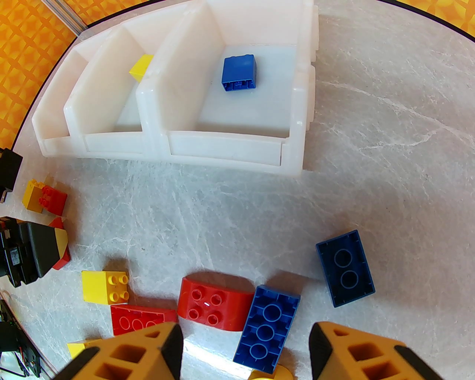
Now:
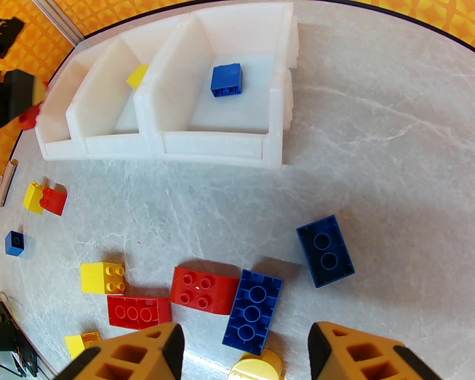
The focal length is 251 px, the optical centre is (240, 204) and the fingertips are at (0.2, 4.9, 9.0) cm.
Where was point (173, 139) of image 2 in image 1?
[180, 139]
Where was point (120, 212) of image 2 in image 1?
[122, 215]
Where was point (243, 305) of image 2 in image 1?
[257, 322]
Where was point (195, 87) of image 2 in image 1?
[203, 80]
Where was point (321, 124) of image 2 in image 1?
[343, 125]
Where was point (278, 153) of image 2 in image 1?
[299, 160]
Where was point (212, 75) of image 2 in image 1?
[223, 66]
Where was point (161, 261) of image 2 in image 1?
[168, 270]
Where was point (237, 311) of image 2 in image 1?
[249, 328]
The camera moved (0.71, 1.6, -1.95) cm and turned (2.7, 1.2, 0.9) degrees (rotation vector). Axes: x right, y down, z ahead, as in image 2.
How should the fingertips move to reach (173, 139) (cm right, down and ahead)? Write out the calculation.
Same point in image 1: (180, 139)
Lens distortion: too large to triangulate
Estimated depth ≈ 20.8 cm
Right of the camera ≈ -5.8 cm
Down from the camera ≈ -5.7 cm
Offset = (right, down, depth) - fingertips = (-5.8, -5.7, 20.8) - (0.2, 4.9, 9.0) = (-6.0, -10.6, 11.8) cm
Would the fingertips close on that exact spot? no
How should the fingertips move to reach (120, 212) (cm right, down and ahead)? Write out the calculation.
Same point in image 1: (122, 215)
Lens distortion: small
Without the rotation = (122, 215) rotated by (-2.7, -1.2, -0.9) degrees = (115, 229)
Shift in y = 229 - 212 = 17 px
Pixels from centre = 229 - 204 = 25 px
Depth = (focal length · move down - pixels from centre · move ahead) / shift = (251 · 1.6 - 25 · (-1.95)) / 17 = (401.6 - (-48.75)) / 17 = 450.35 / 17 = 26.5 cm
Right of the camera ≈ -14.0 cm
Down from the camera ≈ 1.0 cm
Offset = (right, down, depth) - fingertips = (-14.0, 1.0, 26.5) - (0.2, 4.9, 9.0) = (-14.2, -3.9, 17.5) cm
Would the fingertips close on that exact spot? no
